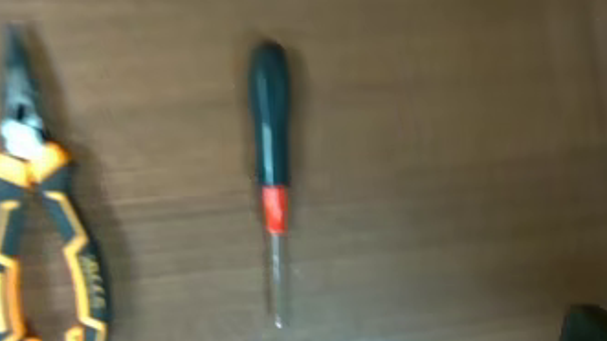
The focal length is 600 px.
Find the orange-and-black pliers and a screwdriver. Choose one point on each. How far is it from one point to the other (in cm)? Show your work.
Orange-and-black pliers: at (30, 167), depth ≈ 27.6 cm
Screwdriver: at (270, 68), depth ≈ 31.0 cm
Gap in the image plane ≈ 12.2 cm
Depth gap = 31.0 − 27.6 = 3.4 cm
Distance = √(gap in the image plane² + depth gap²) = √(12.2² + 3.4²) = 12.7 cm
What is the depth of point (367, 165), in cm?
33.4
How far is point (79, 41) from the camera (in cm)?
30.3
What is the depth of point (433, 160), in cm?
34.4
